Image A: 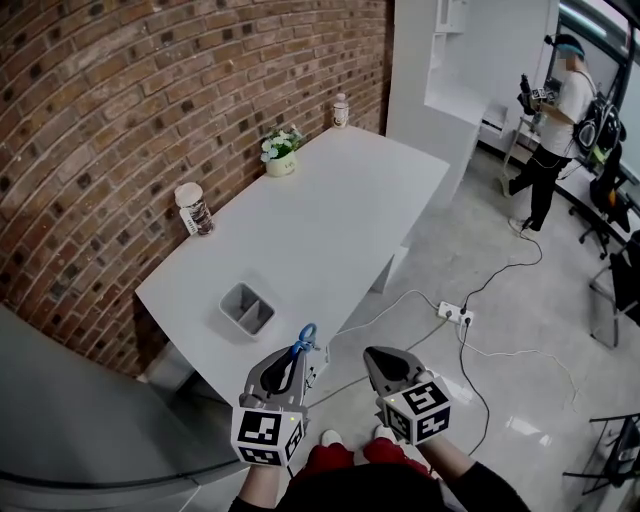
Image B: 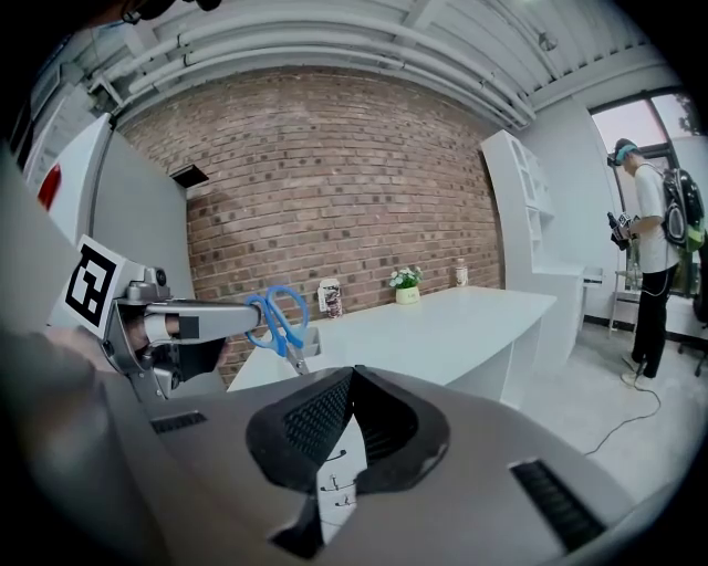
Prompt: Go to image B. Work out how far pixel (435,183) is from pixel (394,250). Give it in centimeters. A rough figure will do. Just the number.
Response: 56

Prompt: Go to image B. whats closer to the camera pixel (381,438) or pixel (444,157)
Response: pixel (381,438)

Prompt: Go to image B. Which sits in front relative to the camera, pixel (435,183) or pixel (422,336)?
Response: pixel (422,336)

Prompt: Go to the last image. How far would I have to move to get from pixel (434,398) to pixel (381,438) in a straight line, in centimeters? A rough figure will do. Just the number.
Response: 4

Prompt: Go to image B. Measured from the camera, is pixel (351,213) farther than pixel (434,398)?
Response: Yes

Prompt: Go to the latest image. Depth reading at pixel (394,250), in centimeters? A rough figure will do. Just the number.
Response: 89

